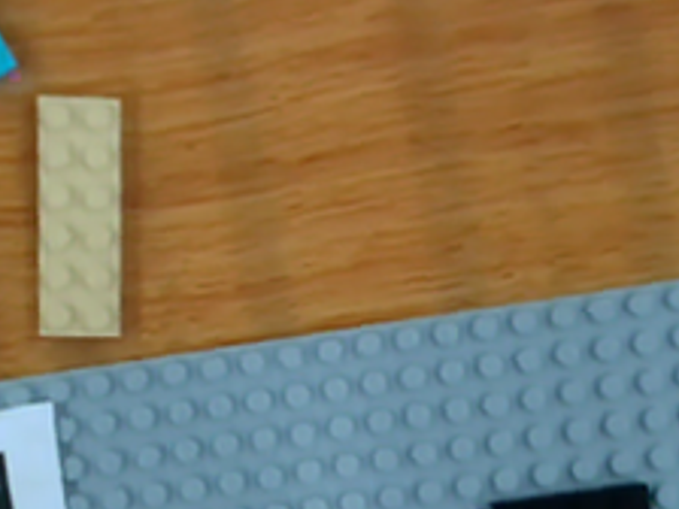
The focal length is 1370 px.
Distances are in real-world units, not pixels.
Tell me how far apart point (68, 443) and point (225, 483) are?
34 mm

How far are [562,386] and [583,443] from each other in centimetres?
1.3

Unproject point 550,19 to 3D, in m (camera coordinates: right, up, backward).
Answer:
(0.043, 0.047, -0.280)

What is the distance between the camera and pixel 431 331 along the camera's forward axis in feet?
0.918

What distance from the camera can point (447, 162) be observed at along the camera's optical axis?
281mm

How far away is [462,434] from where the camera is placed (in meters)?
0.279

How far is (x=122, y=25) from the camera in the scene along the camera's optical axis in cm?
28.2

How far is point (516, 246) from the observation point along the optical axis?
28.1cm

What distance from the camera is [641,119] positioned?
0.918ft

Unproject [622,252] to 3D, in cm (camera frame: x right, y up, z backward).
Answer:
(5.8, 0.0, -28.0)

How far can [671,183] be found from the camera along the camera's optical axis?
280 mm

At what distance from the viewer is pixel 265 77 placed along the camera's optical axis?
0.924 feet

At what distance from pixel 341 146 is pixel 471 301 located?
41mm

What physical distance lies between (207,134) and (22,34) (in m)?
0.042

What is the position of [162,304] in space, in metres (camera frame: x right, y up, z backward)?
(-0.037, -0.010, -0.282)

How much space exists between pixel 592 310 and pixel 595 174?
0.092 ft

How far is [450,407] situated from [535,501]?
1.01 inches

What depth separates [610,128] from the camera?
28.0 cm
